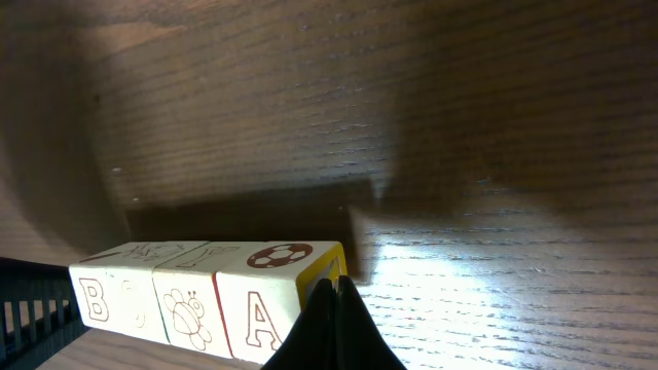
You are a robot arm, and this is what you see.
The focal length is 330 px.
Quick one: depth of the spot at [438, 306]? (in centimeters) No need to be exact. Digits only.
12
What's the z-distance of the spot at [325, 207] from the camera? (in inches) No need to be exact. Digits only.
5
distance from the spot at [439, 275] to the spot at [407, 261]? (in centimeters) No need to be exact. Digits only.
1
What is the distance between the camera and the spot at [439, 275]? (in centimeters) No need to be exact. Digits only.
11
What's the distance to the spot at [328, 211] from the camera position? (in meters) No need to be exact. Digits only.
0.12
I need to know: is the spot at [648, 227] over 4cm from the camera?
Yes.
